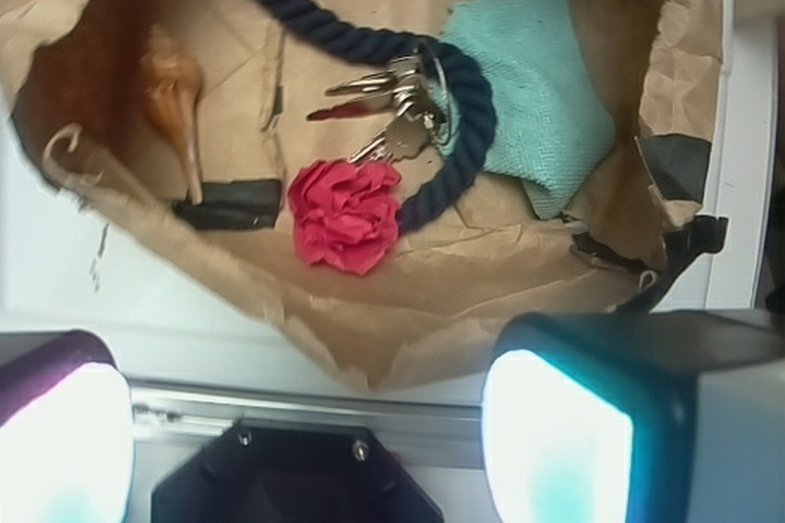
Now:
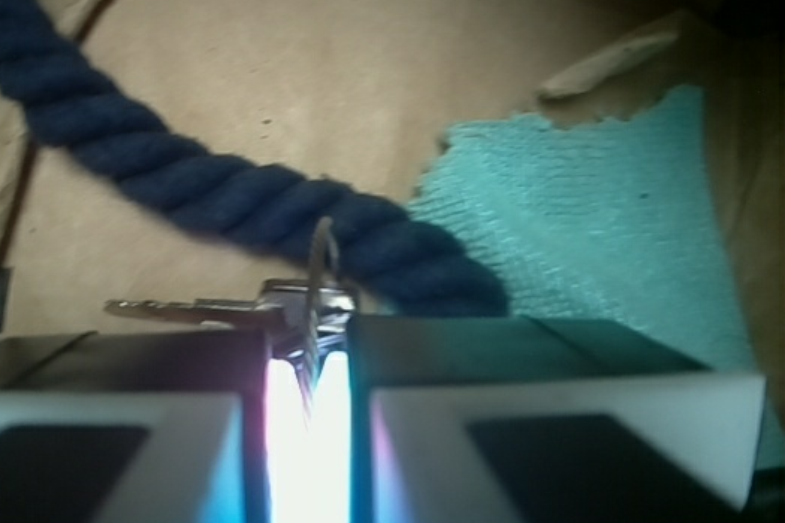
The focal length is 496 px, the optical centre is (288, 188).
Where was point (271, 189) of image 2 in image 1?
[383, 38]
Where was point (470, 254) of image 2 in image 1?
[464, 53]
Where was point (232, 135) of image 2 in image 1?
[360, 19]
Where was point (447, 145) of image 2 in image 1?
[452, 11]
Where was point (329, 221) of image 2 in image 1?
[407, 47]
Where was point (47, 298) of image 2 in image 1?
[298, 96]
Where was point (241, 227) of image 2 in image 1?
[374, 54]
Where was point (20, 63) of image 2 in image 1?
[283, 2]
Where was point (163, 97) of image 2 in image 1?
[329, 7]
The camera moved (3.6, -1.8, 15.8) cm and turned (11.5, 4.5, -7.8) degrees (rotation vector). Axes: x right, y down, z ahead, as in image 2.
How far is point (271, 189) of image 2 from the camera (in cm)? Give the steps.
Match in image 1: (383, 38)
Lens distortion: small
Without the rotation = (383, 38) rotated by (-11.5, -4.5, 7.8) degrees = (352, 154)
Shift in x = 352 - 271 = 81 px
Pixels from centre = 352 - 288 = 64 px
Depth = (focal length * move right - pixels from centre * move ahead) / shift = (496 * 3.6 - 64 * 15.8) / 81 = (1785.6 - 1011.2) / 81 = 774.4 / 81 = 9.6 cm
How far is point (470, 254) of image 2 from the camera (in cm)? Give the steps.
Match in image 1: (464, 53)
Lens distortion: small
Without the rotation = (464, 53) rotated by (-11.5, -4.5, 7.8) degrees = (426, 178)
Shift in y = 178 - 254 = -76 px
Pixels from centre = 178 - 188 = -10 px
Depth = (focal length * move down - pixels from centre * move ahead) / shift = (496 * (-1.8) - (-10) * 15.8) / (-76) = (-892.8 - (-158)) / (-76) = -734.8 / (-76) = 9.7 cm
